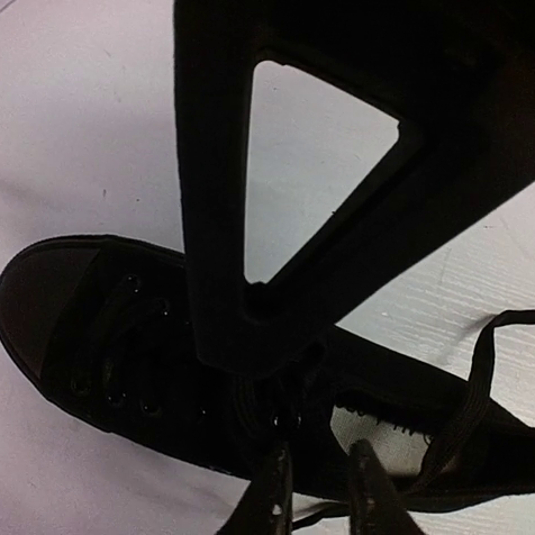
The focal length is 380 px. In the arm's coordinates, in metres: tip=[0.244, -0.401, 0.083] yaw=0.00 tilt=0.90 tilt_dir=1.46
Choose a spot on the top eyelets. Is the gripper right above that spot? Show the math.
Top eyelets: pixel (277, 422)
Where the gripper would land: (317, 448)
Offset right in the image ≈ -0.013 m
Offset up in the image ≈ 0.009 m
Image right, in the arm's axes = (cos(yaw), sin(yaw)) = (cos(0.00), sin(0.00)) = (1.000, 0.000)
Image up, in the arm's axes = (-sin(yaw), cos(yaw)) = (0.000, 1.000)
Move = offset right × image right + offset up × image up = -0.013 × (1.000, 0.000) + 0.009 × (0.000, 1.000) = (-0.013, 0.009) m
Goal = tip + move = (0.244, -0.401) + (-0.013, 0.009) = (0.231, -0.392) m
Distance to move = √((-0.013)² + 0.009²) = 0.016 m
Lined up (within 0.02 m)? 0.016 < 0.02, so yes
